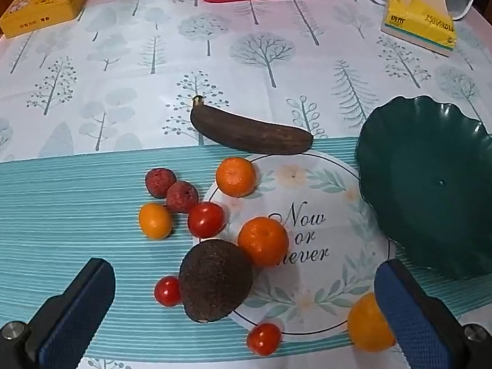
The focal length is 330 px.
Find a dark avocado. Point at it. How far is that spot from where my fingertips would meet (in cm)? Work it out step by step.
Where the fingertips would meet: at (240, 256), depth ≈ 13.1 cm
Dark avocado: at (214, 279), depth ≈ 23.5 cm
Forward = object depth − fingertip depth = 23.5 − 13.1 = 10.4 cm
Right of the fingertips ≈ -2.0 cm
Down from the fingertips ≈ 4.6 cm
Distance = √(forward² + right² + down²) = √(10.4² + (-2.0)² + 4.6²) = 11.5 cm
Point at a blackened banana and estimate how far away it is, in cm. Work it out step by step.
Location: (251, 131)
Edges: (190, 113), (305, 151)
Size in pixels = √((305 − 190)² + (151 − 113)²) = 121 px
Actual size ≈ 13.3 cm
Depth = focal length × actual size / size in pixels = 330 × 13.3 / 121 = 36.3 cm
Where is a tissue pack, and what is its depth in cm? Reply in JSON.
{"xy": [421, 19], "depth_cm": 44.2}
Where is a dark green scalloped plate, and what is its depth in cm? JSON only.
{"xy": [440, 184], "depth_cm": 33.0}
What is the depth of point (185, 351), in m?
0.250
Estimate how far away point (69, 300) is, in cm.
8.3
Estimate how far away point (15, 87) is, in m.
0.427
